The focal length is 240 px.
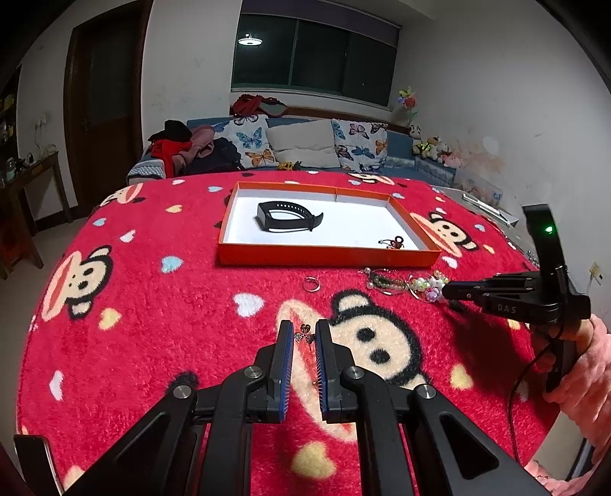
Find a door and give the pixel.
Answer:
[103, 107]

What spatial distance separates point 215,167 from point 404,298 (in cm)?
137.9

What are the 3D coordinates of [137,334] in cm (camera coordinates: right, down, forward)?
(-16.2, 6.7, 17.5)

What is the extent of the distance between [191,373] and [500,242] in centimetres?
65.0

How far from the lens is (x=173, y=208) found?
1.187 ft

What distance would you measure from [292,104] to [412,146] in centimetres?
138.2

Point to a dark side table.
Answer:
(24, 180)

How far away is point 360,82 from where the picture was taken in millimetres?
2260

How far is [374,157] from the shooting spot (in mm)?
1930

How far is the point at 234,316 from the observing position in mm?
213

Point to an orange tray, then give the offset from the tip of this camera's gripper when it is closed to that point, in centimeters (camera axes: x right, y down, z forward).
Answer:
(325, 256), offset (2.2, -4.5, 14.6)

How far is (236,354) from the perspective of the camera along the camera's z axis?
0.602 feet

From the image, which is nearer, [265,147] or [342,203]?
[342,203]

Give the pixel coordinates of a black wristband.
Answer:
[287, 216]

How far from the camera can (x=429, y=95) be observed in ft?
6.158

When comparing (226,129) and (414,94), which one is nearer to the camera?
(226,129)

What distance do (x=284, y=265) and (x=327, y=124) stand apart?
188.1 centimetres

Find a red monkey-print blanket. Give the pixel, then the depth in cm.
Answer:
(153, 305), 20.5 cm

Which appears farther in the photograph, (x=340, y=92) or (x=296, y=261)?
(x=340, y=92)

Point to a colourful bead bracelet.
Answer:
[428, 284]

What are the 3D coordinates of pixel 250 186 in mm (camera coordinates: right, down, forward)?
(-99, -140, 393)

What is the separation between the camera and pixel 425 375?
0.182 metres

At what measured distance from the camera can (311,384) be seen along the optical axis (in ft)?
0.562
